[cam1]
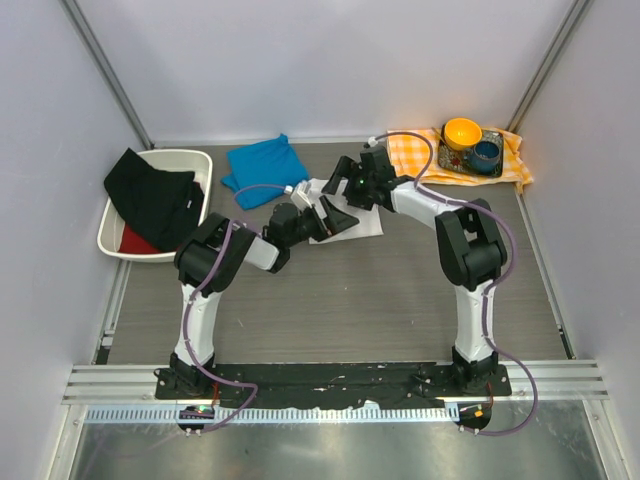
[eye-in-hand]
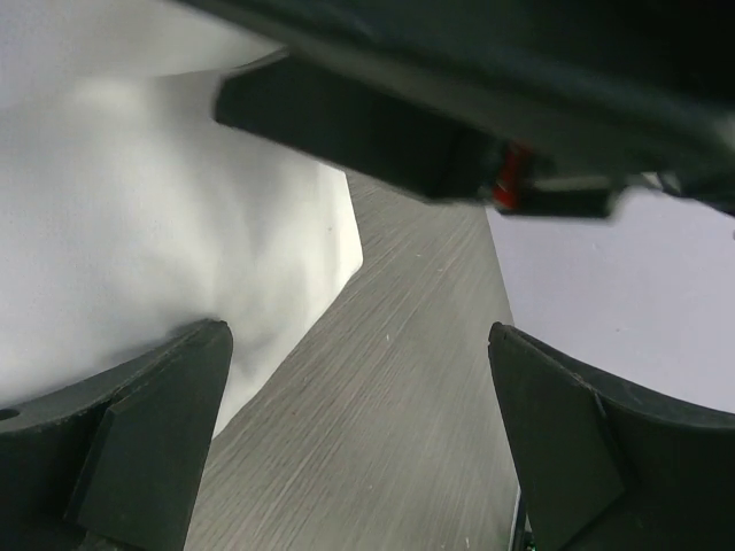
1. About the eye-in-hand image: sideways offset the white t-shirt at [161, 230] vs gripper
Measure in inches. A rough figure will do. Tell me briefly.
3 inches to the left, roughly.
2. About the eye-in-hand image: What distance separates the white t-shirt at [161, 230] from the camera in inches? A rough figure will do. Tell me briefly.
Around 6 inches.
